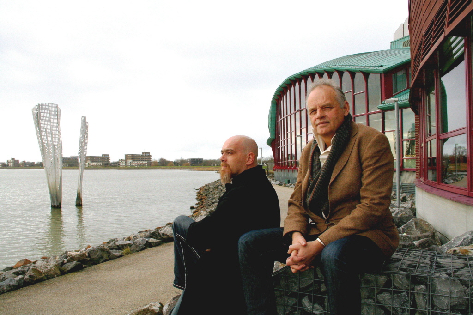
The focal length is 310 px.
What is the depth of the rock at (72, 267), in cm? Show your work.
Edge pixels: (59, 270), (81, 264)
Physical size ≈ 35.9 cm
Size in the image = √((81 − 59)² + (270 − 264)²) = 23 px
Distance from the camera = focal length × physical size / size in the image = 310 × 35.9 / 23 = 483.9 cm
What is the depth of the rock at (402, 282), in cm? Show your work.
Edge pixels: (393, 283), (413, 283)
Physical size ≈ 14.1 cm
Size in the image = 413 − 393 = 20 px
Distance from the camera = focal length × physical size / size in the image = 310 × 14.1 / 20 = 218.6 cm
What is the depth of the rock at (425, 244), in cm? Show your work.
Edge pixels: (415, 246), (434, 240)
Physical size ≈ 22.8 cm
Size in the image = √((434 − 415)² + (246 − 240)²) = 20 px
Distance from the camera = focal length × physical size / size in the image = 310 × 22.8 / 20 = 353.4 cm
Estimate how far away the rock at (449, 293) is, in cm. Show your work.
Edge pixels: (431, 289), (466, 289)
Physical size ≈ 22.6 cm
Size in the image = 466 − 431 = 35 px
Distance from the camera = focal length × physical size / size in the image = 310 × 22.6 / 35 = 200.2 cm
